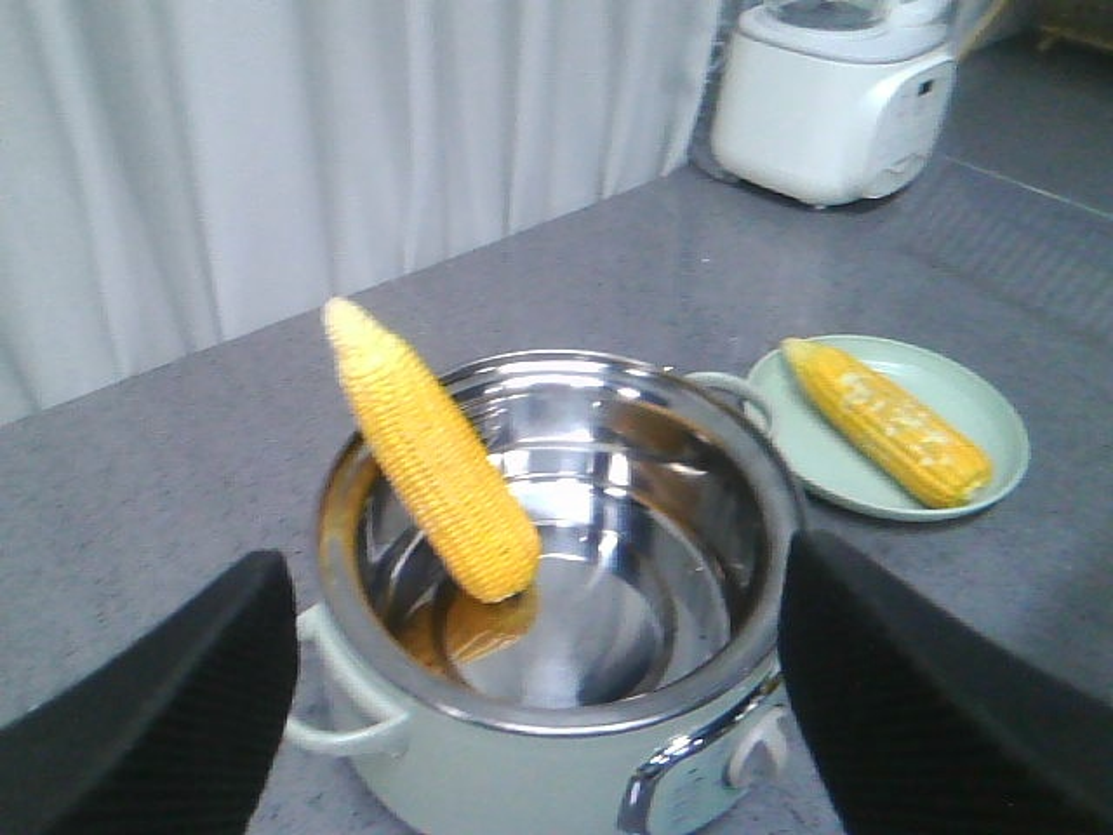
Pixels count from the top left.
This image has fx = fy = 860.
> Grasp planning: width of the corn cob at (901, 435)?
5 centimeters.
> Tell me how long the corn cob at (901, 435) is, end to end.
18 centimeters.
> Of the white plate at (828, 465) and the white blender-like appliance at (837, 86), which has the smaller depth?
The white plate.
